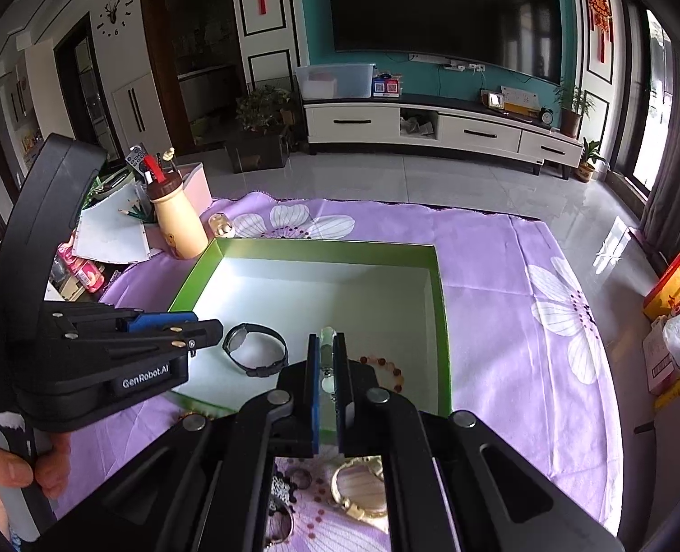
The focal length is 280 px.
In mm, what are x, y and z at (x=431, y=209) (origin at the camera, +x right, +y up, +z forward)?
(168, 121, 480)

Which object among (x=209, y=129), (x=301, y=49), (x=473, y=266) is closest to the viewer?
(x=473, y=266)

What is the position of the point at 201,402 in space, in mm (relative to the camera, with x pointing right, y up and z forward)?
(-147, -137, 249)

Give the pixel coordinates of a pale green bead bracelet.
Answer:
(328,339)

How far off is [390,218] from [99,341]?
1.453 ft

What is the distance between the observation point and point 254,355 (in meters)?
0.29

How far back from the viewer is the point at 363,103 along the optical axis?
1449 millimetres

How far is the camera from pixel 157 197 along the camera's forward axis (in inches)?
13.22

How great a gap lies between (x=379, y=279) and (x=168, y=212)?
1.078 feet

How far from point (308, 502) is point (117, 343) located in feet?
0.69

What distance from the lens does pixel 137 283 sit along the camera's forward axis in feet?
1.26

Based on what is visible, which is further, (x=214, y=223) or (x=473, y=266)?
(x=214, y=223)

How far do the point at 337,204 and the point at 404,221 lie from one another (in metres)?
0.13

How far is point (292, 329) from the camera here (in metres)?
0.32

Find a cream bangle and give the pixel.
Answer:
(359, 488)

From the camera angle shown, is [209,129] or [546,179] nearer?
[546,179]

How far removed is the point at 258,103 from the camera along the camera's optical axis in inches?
61.91

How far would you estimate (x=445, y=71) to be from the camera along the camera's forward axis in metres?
1.43

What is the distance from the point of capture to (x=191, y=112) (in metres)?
2.34
